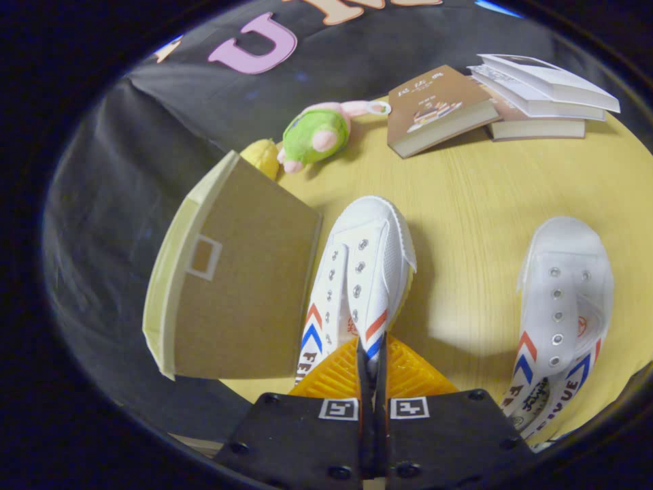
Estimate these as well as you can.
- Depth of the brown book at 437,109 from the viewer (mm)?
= 226
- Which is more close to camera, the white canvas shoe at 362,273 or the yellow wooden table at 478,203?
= white canvas shoe
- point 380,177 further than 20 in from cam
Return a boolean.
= false
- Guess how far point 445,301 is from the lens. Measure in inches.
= 7.6
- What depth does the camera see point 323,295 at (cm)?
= 17.2
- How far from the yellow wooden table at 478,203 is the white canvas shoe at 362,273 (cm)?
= 17.4
